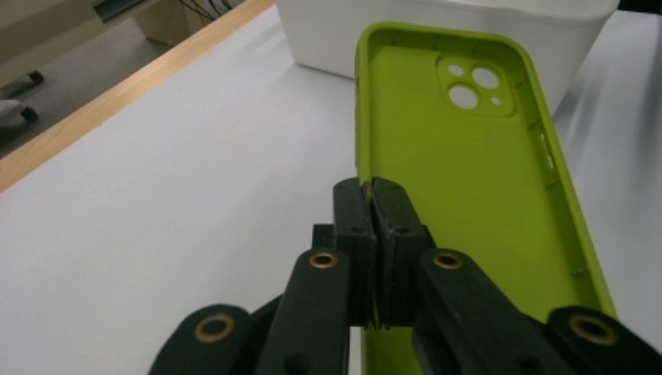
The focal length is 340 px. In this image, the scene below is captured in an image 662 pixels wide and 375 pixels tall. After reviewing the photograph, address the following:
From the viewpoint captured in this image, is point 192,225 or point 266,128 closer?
point 192,225

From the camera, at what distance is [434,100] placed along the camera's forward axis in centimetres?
13.0

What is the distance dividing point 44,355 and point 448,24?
1.142 feet

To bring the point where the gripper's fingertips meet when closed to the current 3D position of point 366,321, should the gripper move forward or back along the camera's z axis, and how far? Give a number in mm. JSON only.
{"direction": "back", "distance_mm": 35}

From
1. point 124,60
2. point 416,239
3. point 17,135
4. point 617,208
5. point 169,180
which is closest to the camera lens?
point 416,239

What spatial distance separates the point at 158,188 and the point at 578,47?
1.078 feet

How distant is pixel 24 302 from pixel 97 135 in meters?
0.18

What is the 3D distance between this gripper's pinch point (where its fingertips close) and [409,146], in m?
0.03

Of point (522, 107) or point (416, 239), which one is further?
point (522, 107)

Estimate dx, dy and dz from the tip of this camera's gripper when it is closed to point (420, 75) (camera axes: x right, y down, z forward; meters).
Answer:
(0.027, -0.053, 0.023)

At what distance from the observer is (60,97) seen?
62.36 inches

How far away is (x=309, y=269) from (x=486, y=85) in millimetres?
120

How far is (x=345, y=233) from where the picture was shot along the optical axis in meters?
0.08

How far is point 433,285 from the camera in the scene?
6.3cm

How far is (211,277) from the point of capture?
0.23m

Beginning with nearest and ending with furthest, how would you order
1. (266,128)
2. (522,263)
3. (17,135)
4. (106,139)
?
(522,263)
(266,128)
(106,139)
(17,135)

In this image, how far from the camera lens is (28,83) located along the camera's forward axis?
170.1 cm

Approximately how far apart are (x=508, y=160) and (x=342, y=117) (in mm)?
212

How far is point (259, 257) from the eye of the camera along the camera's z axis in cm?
23.5

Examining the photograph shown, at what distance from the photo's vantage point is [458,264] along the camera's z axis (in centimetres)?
6.8

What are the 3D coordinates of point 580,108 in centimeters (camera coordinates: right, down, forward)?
(20.8, -6.6, 28.1)

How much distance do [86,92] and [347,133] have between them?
1778 mm

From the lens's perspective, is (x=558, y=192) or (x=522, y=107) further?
(x=522, y=107)

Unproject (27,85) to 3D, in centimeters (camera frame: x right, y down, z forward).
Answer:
(-152.9, -51.4, 169.1)

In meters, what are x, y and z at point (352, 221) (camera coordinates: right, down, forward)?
(0.005, 0.008, 0.081)

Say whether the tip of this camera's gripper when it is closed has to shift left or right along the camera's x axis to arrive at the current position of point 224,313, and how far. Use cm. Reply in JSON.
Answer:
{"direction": "left", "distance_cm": 2.8}

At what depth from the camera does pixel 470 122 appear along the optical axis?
125 mm
